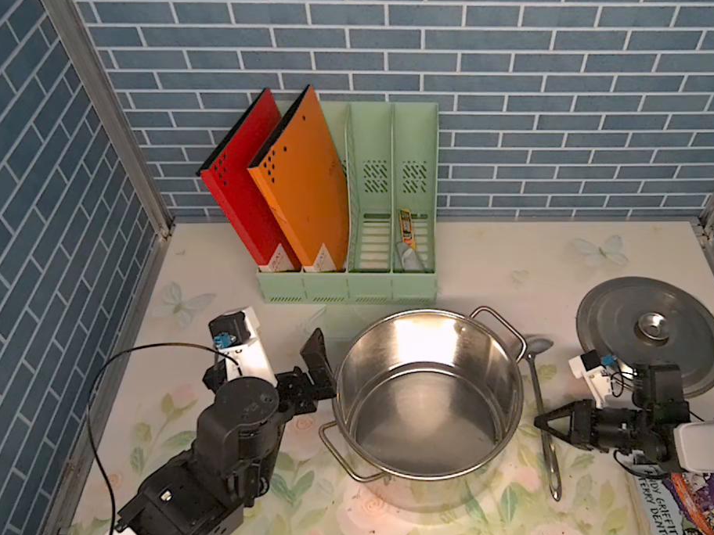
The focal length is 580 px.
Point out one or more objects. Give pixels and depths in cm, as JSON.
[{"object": "orange folder", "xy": [301, 174], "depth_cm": 90.9}, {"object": "red folder", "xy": [227, 169], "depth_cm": 90.6}, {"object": "small item in organizer", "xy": [411, 257], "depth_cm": 114.7}, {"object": "green file organizer", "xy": [392, 155], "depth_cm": 112.5}]
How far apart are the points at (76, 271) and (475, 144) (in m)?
0.740
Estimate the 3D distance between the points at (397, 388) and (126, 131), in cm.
68.8
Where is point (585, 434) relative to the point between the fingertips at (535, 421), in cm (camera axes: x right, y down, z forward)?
4.9, -0.7, -9.6
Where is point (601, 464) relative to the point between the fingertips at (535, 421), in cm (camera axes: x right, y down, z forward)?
10.1, 6.6, -0.8
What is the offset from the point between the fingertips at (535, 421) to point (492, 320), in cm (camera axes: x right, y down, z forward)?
-7.5, -16.3, -4.6
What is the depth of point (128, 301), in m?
1.139
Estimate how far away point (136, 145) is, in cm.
110.3
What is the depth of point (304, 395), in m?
0.639
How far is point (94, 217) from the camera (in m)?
1.010
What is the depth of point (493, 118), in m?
1.068
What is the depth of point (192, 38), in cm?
94.9
